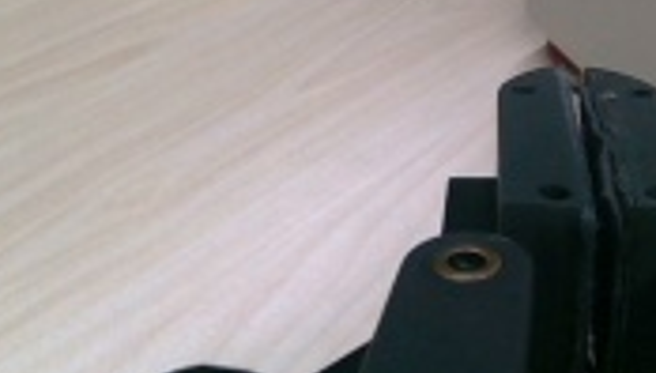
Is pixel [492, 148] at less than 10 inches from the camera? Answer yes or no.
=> no
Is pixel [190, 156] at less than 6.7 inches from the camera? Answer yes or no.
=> no
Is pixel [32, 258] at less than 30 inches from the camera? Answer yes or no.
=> yes
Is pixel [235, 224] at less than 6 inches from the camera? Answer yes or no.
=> no
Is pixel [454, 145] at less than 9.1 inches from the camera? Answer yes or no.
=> no
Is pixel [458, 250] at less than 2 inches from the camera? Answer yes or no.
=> no
